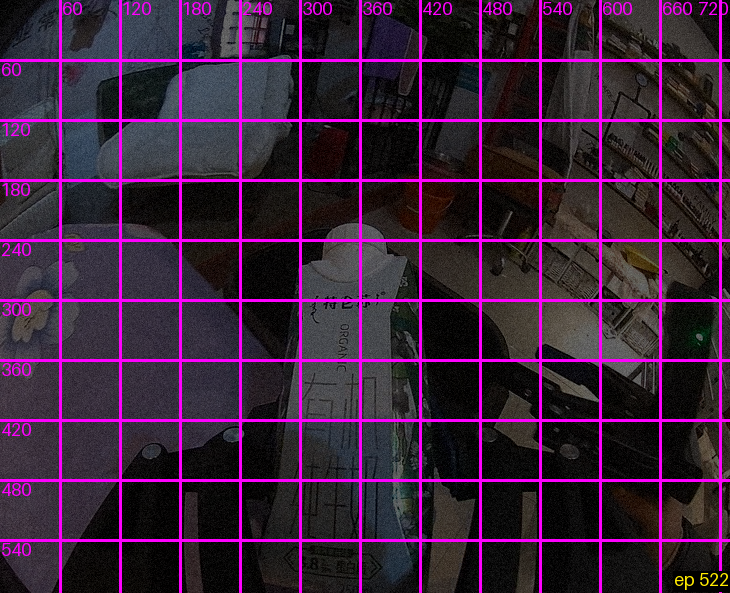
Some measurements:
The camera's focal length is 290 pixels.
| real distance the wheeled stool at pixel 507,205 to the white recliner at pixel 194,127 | 165.9cm. |
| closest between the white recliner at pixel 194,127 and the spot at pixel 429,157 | The white recliner at pixel 194,127. |
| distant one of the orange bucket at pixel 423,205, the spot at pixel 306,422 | The orange bucket at pixel 423,205. |
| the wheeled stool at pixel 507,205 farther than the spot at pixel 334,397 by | 124.6cm. |
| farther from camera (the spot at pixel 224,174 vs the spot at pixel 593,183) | The spot at pixel 593,183. |
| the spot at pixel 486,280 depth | 145.1cm. |
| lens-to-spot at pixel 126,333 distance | 16.3cm. |
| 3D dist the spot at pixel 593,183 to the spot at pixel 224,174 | 207.2cm. |
